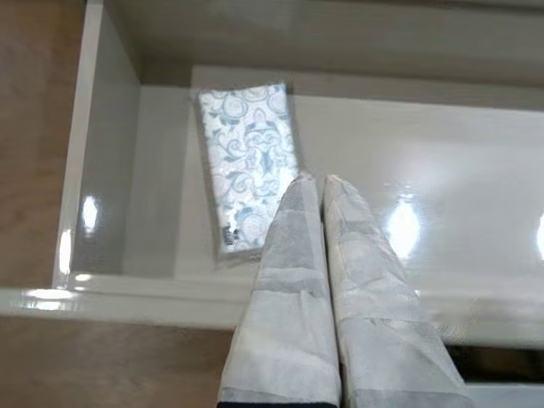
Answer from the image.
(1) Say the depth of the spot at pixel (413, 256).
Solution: 0.596 m
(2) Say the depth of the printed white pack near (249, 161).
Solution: 0.582 m
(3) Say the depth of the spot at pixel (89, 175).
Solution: 0.470 m
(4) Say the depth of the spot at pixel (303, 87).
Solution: 0.642 m
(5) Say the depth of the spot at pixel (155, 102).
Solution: 0.638 m
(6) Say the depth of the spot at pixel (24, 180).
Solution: 1.029 m
